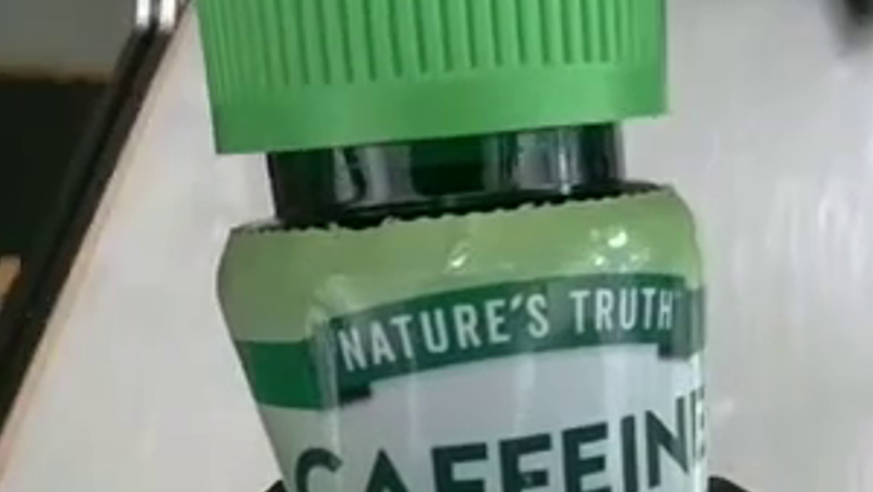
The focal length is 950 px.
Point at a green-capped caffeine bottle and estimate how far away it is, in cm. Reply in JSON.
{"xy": [478, 406], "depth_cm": 7.7}
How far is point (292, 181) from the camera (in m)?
0.082
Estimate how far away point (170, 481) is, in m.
0.324
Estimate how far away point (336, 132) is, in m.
0.077
